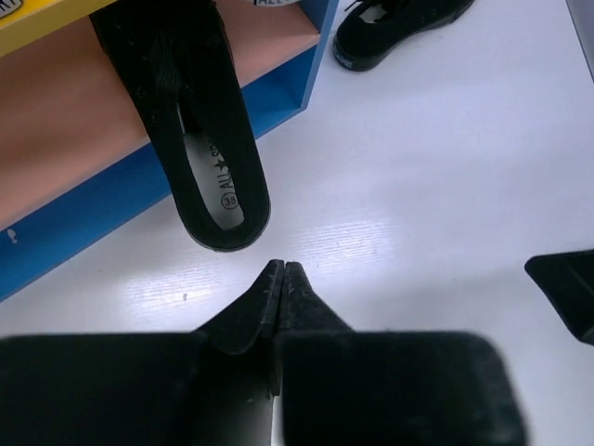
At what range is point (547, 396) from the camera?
421mm

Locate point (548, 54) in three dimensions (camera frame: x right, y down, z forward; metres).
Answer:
(0.355, -0.247, 0.511)

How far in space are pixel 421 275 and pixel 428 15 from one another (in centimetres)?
32.2

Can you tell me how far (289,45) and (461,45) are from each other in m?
0.317

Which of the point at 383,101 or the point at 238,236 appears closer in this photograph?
the point at 238,236

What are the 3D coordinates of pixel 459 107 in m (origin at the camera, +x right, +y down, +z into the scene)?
(0.213, -0.160, 0.479)

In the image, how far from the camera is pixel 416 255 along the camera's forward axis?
0.434 meters

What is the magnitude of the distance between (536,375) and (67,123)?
54.1cm

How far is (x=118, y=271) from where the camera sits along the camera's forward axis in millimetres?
389

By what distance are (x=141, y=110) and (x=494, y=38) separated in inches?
19.50

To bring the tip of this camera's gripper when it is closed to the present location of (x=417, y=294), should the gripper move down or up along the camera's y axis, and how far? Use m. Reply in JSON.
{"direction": "down", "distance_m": 0.061}

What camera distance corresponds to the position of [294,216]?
42.5 cm

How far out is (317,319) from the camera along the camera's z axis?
0.086 metres

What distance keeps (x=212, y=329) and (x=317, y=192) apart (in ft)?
1.187

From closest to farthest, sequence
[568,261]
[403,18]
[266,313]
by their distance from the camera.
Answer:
[266,313], [568,261], [403,18]

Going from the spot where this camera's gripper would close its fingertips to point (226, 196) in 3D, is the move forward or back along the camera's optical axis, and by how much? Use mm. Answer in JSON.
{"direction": "forward", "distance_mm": 102}

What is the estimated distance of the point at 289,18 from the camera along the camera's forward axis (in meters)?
0.308

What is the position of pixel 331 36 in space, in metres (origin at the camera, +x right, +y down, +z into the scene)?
(0.042, -0.249, 0.470)

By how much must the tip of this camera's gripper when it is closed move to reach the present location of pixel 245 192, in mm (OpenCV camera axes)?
(-31, -41, 101)

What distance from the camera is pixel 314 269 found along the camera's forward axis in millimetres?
416

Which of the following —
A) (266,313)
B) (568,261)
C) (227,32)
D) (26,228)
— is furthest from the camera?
(26,228)

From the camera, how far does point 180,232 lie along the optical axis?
40.5 cm

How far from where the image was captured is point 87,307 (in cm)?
37.9

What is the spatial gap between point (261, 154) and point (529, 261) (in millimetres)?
295

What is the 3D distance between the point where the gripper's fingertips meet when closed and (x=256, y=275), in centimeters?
26.4

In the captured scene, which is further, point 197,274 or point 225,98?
point 197,274
